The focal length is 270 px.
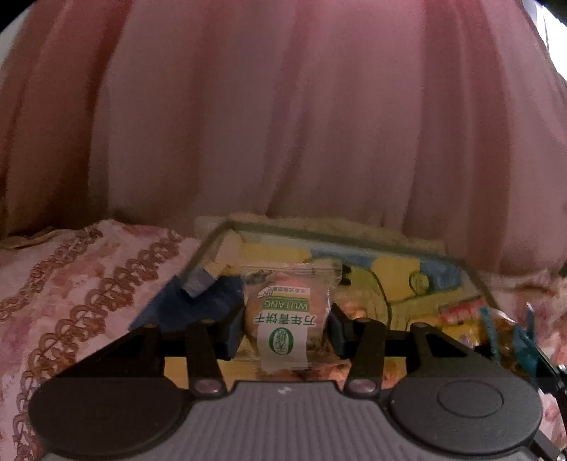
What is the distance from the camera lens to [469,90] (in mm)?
318

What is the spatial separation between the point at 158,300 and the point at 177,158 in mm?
297

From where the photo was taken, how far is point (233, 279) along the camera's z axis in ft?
0.961

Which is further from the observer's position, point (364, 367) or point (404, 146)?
point (404, 146)

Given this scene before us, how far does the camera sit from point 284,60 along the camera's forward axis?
1.124 feet

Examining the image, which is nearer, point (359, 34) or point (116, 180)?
point (359, 34)

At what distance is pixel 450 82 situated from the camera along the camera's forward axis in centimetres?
32.5

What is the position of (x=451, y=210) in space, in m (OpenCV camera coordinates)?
(0.308, -0.066, 0.415)

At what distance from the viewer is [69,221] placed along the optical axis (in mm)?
409

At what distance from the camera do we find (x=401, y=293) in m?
0.296

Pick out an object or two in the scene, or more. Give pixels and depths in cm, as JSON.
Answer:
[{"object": "shallow tray", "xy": [399, 279], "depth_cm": 31.5}, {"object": "round biscuit packet", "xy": [288, 319], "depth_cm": 12.9}, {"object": "pink floral cloth", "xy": [71, 284], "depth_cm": 22.0}]

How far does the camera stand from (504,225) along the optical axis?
28.6cm

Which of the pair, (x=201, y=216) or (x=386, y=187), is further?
(x=201, y=216)

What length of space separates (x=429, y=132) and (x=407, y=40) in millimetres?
162

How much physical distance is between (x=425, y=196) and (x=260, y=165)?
0.296 meters

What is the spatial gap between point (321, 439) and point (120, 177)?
46.8 cm

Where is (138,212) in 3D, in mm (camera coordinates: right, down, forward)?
(-266, -61, 420)

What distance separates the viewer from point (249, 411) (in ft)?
0.166
